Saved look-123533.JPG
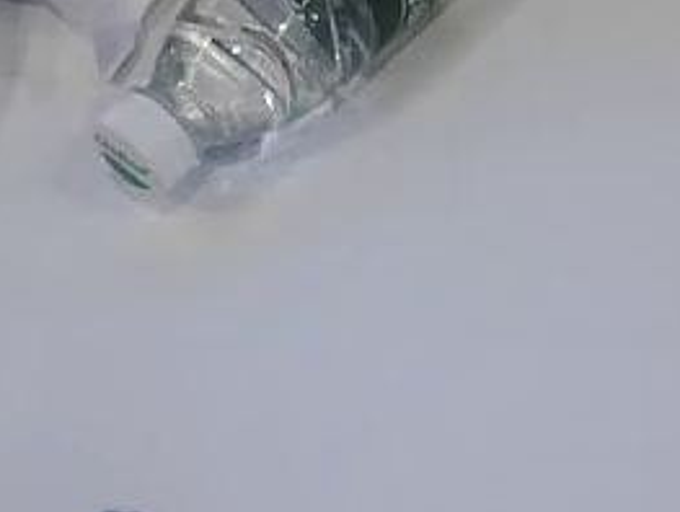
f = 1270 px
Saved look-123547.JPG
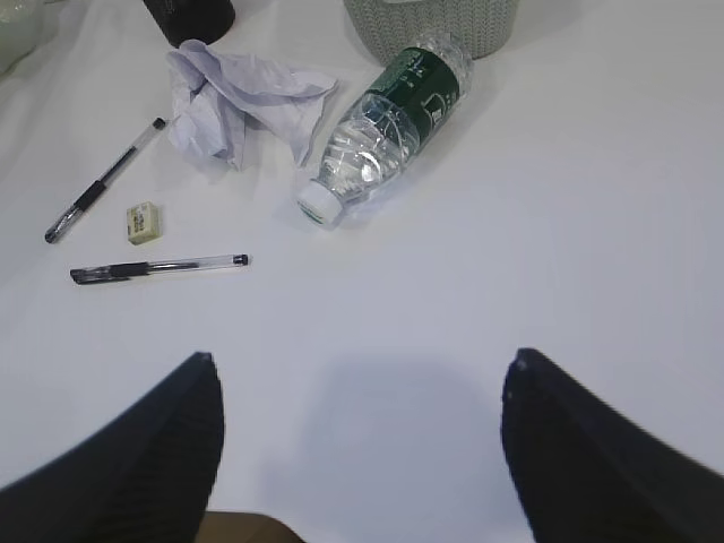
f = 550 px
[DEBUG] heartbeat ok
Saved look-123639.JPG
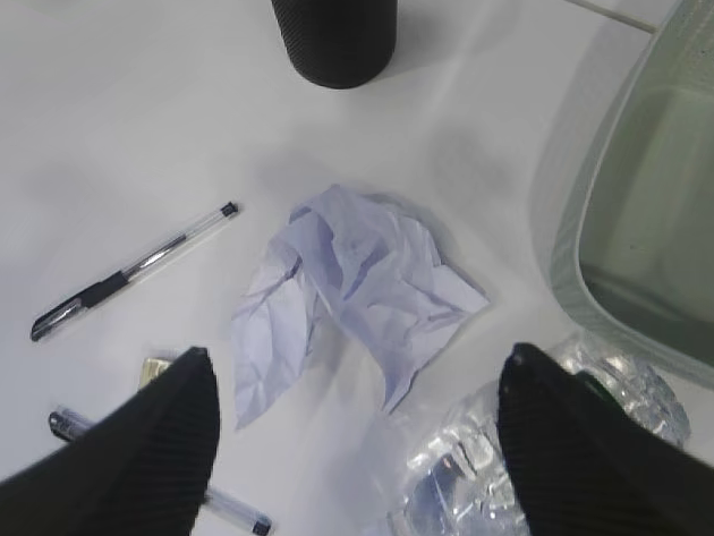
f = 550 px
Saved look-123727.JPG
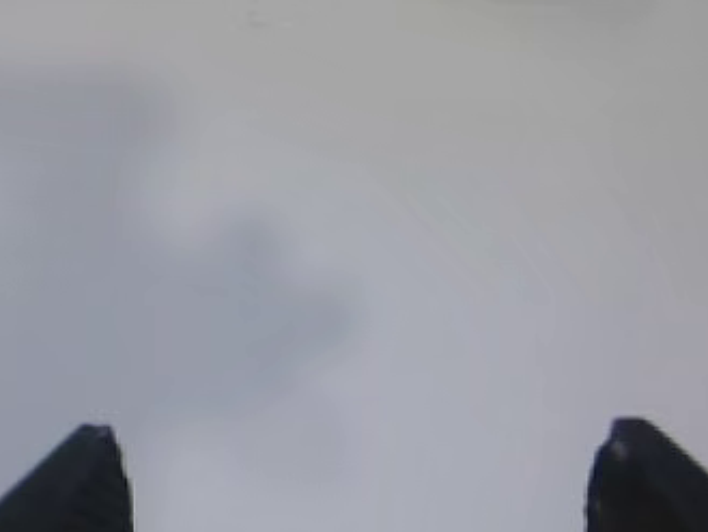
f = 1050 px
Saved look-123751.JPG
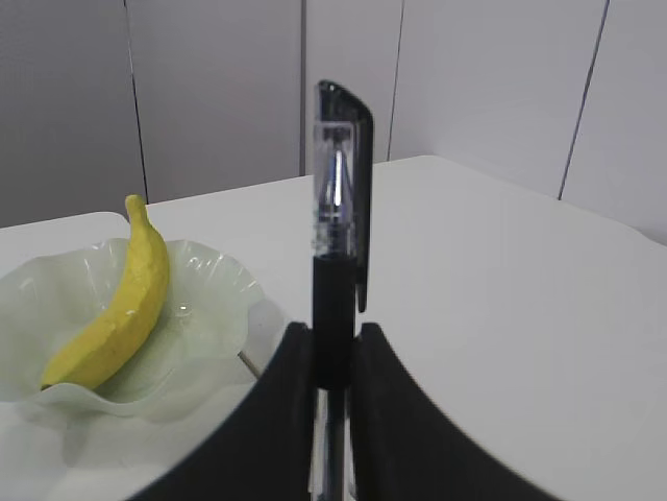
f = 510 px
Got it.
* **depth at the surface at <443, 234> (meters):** 0.694
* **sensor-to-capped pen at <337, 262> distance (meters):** 0.105
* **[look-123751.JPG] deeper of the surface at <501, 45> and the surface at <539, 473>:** surface at <501, 45>
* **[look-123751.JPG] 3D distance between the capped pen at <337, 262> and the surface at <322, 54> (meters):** 1.268
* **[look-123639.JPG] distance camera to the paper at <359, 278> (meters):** 0.300
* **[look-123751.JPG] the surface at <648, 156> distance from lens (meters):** 0.716
